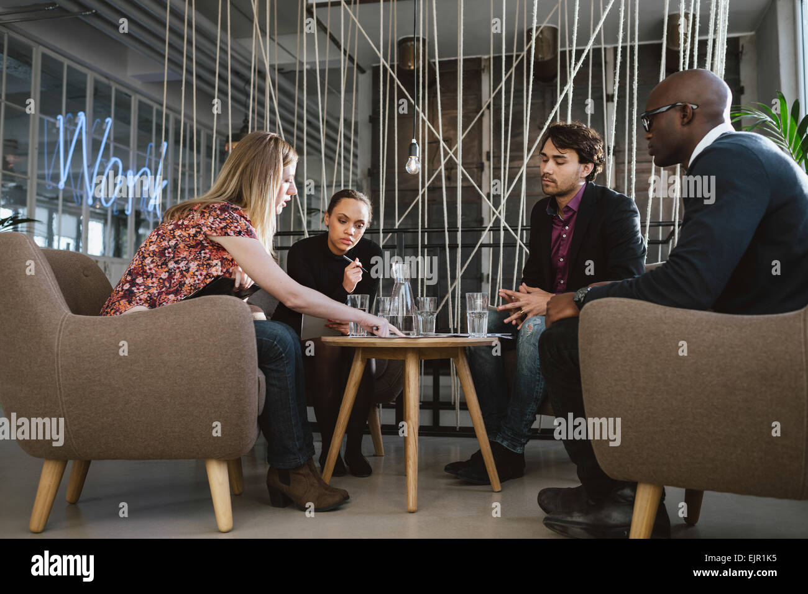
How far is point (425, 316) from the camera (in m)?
2.070
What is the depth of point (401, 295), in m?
2.023
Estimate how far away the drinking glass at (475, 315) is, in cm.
199.4
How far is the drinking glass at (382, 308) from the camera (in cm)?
202.7
